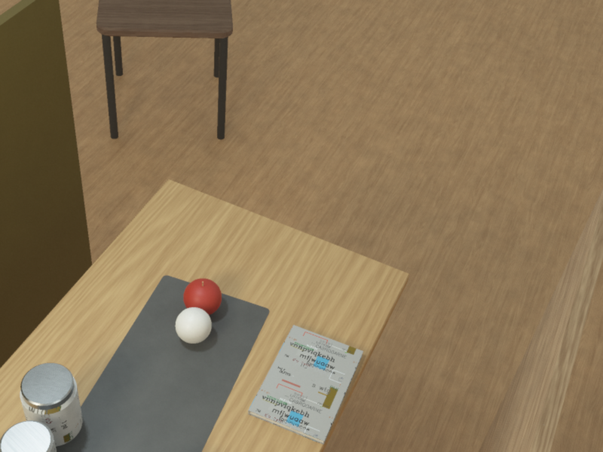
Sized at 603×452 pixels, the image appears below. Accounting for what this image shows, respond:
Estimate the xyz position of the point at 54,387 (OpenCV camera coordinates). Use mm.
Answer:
(-361, 236, 1236)

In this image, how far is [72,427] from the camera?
1.284 metres

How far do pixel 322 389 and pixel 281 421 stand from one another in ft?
0.306

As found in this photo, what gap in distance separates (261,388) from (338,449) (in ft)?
3.006

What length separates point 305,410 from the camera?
1.370 m

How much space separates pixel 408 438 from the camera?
2.277m

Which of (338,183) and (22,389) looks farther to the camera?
(338,183)

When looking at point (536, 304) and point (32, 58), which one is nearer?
point (32, 58)

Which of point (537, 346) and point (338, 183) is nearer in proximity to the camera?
point (537, 346)

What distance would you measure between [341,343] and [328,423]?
0.163m

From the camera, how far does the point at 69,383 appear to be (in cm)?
124.2

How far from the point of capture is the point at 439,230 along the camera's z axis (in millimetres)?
2847

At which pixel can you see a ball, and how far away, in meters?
(193,325), 1.415 meters

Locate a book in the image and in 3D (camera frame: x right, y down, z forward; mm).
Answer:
(306, 384), at (8, 264, 1406)

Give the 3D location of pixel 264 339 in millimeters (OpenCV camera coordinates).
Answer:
(-64, 198, 1477)

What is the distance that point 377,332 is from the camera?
151.1cm

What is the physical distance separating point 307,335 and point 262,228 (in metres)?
0.279

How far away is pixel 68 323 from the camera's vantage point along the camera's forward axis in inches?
57.58

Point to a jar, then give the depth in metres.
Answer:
(52,400), 1.220 metres

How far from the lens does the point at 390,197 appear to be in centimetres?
294.0
